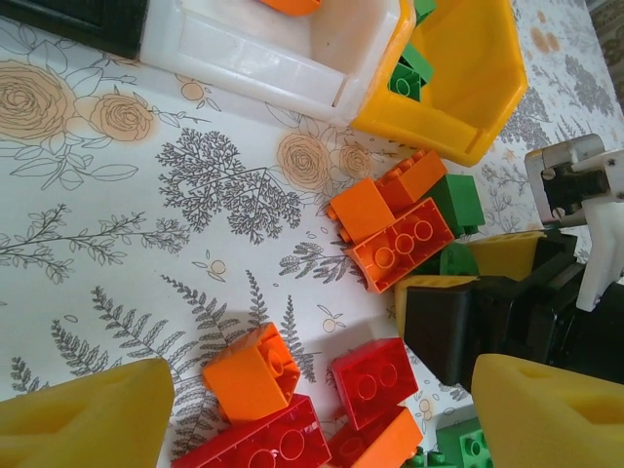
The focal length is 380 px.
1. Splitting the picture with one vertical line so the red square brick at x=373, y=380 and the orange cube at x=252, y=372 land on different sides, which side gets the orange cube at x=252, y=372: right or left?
Left.
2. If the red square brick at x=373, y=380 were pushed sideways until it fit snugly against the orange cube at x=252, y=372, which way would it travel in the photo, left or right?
Left.
